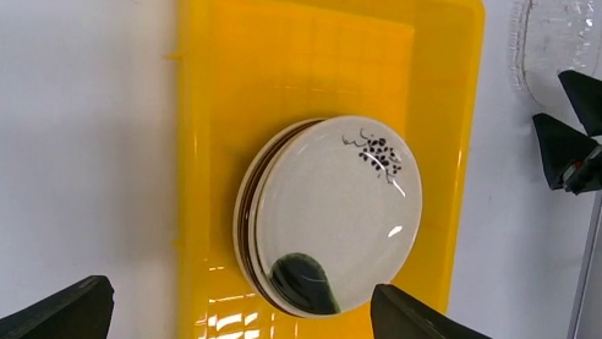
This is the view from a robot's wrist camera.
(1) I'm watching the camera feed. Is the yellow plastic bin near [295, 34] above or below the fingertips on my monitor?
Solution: Above
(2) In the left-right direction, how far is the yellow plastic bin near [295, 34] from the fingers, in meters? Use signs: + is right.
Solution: 0.032
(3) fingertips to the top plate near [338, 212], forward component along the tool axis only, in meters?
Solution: 0.172
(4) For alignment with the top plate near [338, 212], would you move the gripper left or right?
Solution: right
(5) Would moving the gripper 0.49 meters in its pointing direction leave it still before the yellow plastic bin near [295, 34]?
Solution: No
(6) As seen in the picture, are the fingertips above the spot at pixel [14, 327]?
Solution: Yes
